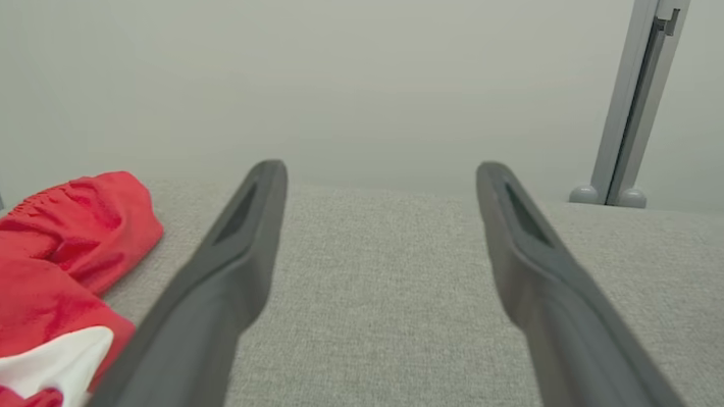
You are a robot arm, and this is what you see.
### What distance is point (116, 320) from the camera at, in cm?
around 27.8 centimetres

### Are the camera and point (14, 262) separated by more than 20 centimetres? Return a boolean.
true

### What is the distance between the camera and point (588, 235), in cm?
around 39.3 centimetres

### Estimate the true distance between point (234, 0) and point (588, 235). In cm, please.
around 53.4 centimetres

